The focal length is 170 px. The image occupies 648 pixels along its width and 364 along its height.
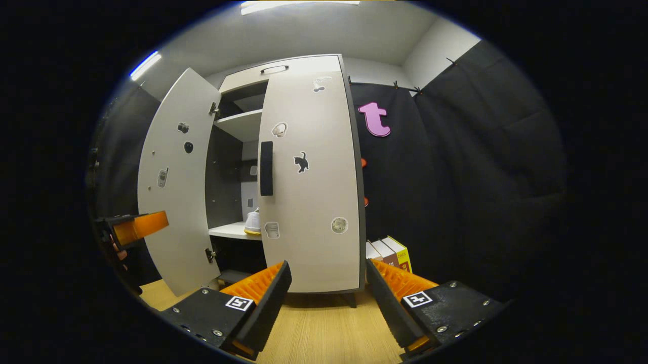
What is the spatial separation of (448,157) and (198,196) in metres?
1.363

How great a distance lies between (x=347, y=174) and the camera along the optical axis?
0.404 m

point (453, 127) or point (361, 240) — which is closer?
point (361, 240)

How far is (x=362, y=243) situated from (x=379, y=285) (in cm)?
30.6

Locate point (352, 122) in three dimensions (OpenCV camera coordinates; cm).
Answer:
(7.5, -20.1, 41.4)

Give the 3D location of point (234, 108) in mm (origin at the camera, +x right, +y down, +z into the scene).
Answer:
(-475, -461, 659)

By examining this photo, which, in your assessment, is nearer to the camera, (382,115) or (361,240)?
(361,240)

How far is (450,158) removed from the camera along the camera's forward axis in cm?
81.9

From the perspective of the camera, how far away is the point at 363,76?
4.426 ft

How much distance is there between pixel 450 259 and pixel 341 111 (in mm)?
1162

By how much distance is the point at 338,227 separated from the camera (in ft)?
1.292

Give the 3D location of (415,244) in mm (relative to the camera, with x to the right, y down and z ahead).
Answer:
(604, 447, 891)

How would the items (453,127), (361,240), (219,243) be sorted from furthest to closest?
(453,127), (219,243), (361,240)

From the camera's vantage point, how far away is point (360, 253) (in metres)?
0.387

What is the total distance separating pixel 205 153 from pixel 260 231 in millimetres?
409

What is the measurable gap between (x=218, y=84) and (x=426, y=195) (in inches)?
55.25

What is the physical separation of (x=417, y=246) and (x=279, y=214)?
0.965 meters

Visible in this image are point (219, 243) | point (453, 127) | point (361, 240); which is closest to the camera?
point (361, 240)

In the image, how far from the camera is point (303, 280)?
0.386 m

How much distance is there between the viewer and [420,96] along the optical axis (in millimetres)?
1006

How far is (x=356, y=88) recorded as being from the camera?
101.6cm

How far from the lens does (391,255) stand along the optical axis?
0.377 m

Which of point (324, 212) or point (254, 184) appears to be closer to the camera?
point (324, 212)
